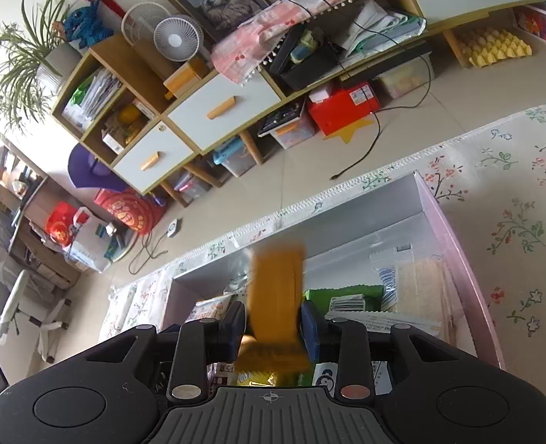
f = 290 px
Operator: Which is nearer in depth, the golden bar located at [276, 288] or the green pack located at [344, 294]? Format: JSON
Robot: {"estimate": "golden bar"}
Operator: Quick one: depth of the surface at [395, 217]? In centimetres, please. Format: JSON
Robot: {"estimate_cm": 21.7}
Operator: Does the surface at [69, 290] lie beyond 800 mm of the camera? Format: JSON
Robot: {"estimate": true}
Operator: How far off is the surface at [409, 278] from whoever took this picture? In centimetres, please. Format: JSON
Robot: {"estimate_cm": 15.0}
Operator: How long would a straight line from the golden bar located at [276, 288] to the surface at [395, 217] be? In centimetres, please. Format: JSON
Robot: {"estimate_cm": 13.8}
